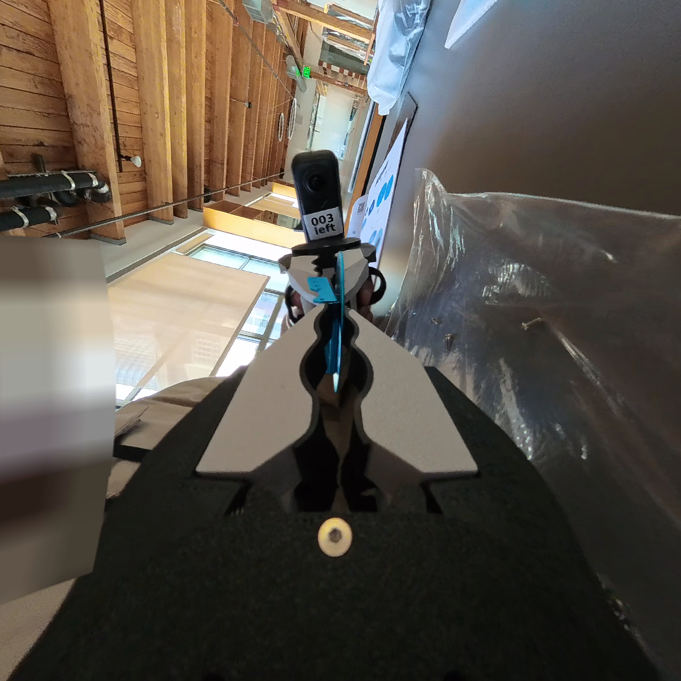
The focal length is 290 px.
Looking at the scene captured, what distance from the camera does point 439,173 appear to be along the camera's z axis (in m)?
0.236

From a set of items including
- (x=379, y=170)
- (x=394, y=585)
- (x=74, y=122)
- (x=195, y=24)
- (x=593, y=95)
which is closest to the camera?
(x=394, y=585)

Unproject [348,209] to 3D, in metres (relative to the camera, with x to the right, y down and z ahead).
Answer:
(0.030, -0.517, 1.123)

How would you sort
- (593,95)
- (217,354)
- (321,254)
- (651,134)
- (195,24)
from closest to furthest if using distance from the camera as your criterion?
(651,134) < (593,95) < (321,254) < (217,354) < (195,24)

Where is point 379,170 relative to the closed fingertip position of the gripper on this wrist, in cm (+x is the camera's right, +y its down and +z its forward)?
(7.1, -29.1, 36.2)

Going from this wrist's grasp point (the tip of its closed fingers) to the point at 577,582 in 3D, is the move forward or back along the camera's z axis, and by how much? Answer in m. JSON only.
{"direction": "back", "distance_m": 0.105}

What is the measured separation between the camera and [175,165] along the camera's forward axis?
175.31 inches

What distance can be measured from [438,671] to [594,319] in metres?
0.093

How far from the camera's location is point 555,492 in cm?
8.6

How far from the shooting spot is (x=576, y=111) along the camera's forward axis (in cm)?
10.8

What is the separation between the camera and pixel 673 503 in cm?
6.0

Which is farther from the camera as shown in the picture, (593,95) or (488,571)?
(593,95)

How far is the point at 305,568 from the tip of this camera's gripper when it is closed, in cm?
11.8

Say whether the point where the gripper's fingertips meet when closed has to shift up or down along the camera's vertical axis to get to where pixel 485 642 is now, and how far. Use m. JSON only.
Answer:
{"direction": "down", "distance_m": 0.056}

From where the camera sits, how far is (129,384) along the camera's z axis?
2.042 meters

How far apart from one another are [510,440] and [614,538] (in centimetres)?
3.4

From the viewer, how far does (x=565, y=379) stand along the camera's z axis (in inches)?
3.55

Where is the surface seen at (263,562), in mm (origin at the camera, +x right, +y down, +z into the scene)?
(-13, 36, 47)

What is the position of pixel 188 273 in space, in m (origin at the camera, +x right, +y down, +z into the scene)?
(-1.861, -0.823, 3.499)

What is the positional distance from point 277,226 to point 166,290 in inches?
91.42

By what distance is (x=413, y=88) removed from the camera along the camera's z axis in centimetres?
40.7

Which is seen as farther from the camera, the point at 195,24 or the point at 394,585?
the point at 195,24

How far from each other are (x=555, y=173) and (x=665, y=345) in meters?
0.082

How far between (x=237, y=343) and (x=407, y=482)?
3.110 meters

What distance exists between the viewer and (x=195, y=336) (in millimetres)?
2611

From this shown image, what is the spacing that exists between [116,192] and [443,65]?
162.29 inches

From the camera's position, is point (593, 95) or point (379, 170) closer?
point (593, 95)
